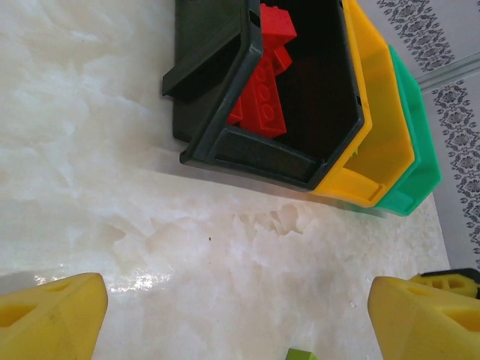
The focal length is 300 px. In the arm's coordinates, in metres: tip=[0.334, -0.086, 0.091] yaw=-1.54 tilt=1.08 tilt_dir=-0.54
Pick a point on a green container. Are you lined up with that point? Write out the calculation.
Green container: pixel (422, 176)
Going straight down, the gripper lands at: (124, 292)
Offset right in the image ~ 0.351 m
Offset up in the image ~ 0.150 m
Image right, in the arm's axes = (cos(yaw), sin(yaw)) = (cos(-1.54), sin(-1.54)) = (0.031, -1.000)
Image up, in the arm's axes = (-sin(yaw), cos(yaw)) = (1.000, 0.031)
Move = offset right * image right + offset up * image up = 0.351 * (0.031, -1.000) + 0.150 * (1.000, 0.031) = (0.161, -0.346) m
New position = tip + move = (0.334, -0.086) + (0.161, -0.346) = (0.495, -0.432) m
Length of the move = sqrt(0.161**2 + (-0.346)**2) = 0.382 m
Lined up (within 0.02 m)? 0.382 >= 0.02, so no
